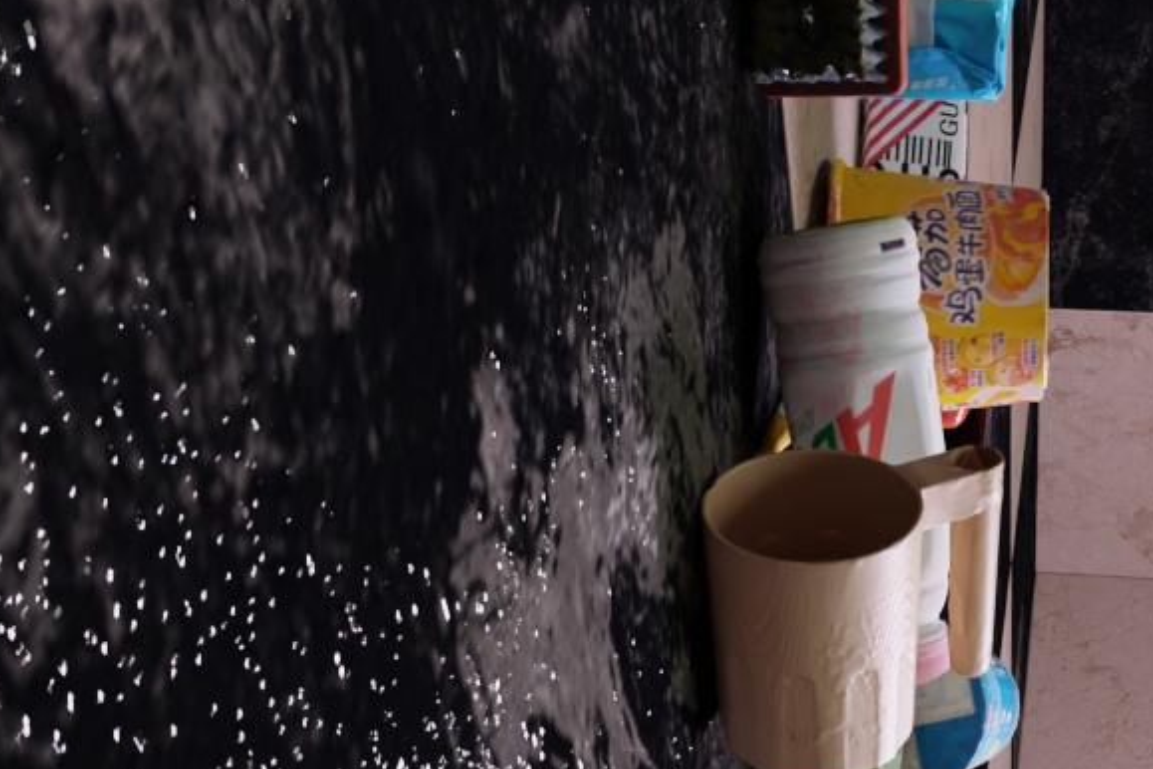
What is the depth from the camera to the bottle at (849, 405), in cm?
77.7
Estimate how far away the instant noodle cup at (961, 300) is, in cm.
93.7
